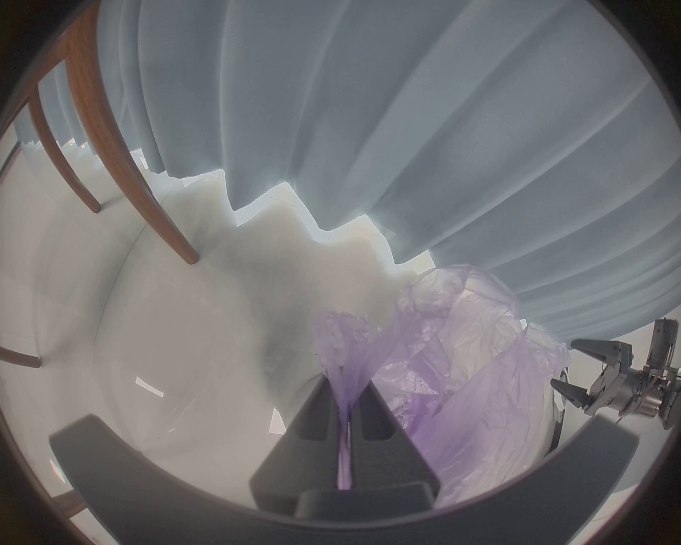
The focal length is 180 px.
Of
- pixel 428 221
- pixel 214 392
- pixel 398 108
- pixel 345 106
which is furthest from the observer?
pixel 428 221

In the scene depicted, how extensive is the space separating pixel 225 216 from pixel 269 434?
1.423 feet

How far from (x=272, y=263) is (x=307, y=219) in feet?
0.456

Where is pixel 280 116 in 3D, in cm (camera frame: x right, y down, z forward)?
(-8.7, -23.2, 21.3)

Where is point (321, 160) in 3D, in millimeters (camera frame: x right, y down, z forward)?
(-32, -195, 287)

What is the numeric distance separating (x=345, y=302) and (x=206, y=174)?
452mm

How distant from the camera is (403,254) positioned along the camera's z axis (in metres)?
0.417

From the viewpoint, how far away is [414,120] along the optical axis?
0.182 metres

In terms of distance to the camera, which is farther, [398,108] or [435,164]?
[435,164]

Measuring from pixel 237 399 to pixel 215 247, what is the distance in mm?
285

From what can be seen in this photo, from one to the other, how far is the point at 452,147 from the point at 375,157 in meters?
0.133

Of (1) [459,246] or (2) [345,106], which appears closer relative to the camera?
(2) [345,106]

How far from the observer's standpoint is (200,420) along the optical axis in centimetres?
20.9

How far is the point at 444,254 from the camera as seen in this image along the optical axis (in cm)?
44.4

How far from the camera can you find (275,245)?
371 millimetres

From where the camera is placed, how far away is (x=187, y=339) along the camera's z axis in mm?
250

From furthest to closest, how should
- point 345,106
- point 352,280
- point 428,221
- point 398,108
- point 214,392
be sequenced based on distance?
point 352,280 > point 428,221 > point 214,392 > point 345,106 > point 398,108

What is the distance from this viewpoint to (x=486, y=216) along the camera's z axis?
12.57 inches

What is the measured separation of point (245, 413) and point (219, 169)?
509 mm

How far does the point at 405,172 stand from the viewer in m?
0.312

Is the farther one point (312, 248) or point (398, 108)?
point (312, 248)

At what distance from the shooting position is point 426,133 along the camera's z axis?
0.221 metres

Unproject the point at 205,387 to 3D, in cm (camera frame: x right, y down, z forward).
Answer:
(-22.7, 19.4, 23.5)
